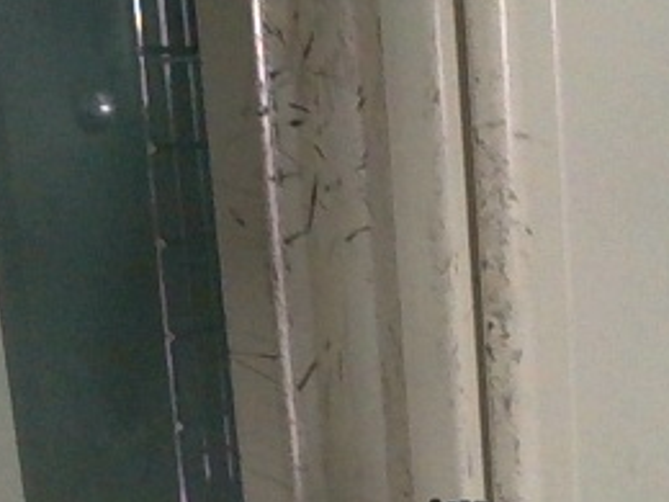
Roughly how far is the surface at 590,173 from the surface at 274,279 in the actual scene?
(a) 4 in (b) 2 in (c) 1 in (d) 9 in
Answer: b
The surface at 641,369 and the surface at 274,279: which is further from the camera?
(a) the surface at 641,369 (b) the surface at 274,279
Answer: a
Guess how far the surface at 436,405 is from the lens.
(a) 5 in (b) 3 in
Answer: a
